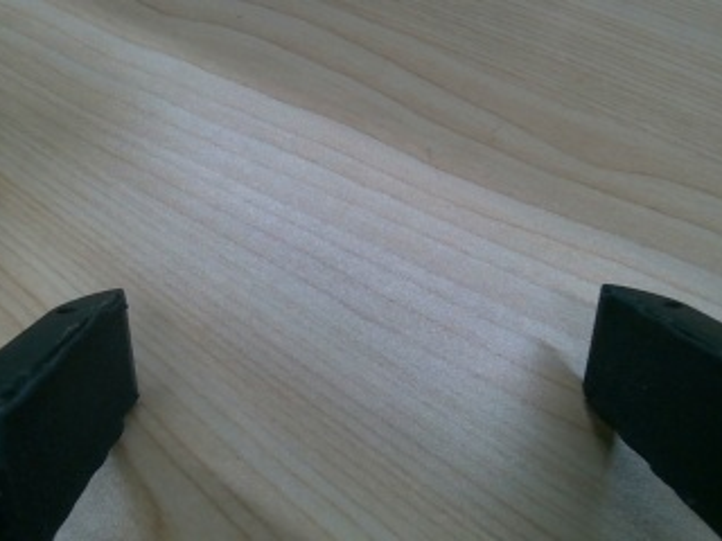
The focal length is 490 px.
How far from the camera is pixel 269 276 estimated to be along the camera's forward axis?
110 millimetres

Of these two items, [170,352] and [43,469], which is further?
[170,352]

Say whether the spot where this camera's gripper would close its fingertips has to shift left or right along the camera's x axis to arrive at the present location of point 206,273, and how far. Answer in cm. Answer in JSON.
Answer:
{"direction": "left", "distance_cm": 3.4}

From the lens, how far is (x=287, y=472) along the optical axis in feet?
0.299

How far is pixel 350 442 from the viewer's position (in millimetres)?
95

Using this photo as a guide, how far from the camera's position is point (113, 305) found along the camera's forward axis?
2.94 inches

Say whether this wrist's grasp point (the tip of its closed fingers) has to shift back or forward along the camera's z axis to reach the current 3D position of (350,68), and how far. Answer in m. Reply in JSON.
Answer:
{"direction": "forward", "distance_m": 0.029}

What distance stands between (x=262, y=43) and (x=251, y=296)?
0.083 m

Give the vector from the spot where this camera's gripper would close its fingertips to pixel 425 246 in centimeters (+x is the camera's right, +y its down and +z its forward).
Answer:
(1.6, -1.2, 0.4)

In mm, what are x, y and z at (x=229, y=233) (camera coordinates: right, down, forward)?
(-31, -9, 114)

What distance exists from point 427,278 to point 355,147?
4.1 cm

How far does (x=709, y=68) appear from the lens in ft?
0.501

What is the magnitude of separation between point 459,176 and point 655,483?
0.077 metres

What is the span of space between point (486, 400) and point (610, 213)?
59mm

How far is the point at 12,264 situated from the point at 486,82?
0.434 ft

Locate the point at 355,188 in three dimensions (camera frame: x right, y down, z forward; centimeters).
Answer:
(-0.2, -2.1, 12.3)

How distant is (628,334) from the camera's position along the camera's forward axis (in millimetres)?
79

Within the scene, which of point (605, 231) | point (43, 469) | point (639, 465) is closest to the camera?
point (43, 469)

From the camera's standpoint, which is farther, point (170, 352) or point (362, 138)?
point (362, 138)

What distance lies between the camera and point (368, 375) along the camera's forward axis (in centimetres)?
10.1

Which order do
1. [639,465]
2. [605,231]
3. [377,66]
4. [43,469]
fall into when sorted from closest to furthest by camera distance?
[43,469]
[639,465]
[605,231]
[377,66]

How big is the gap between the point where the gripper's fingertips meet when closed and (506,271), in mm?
35

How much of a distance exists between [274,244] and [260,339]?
0.023 m

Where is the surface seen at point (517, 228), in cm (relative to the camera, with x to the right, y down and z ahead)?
(3.7, -1.0, 12.1)

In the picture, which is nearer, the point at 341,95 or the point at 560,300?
the point at 560,300

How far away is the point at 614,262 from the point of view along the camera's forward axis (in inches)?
4.68

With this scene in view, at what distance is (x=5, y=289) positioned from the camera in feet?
0.336
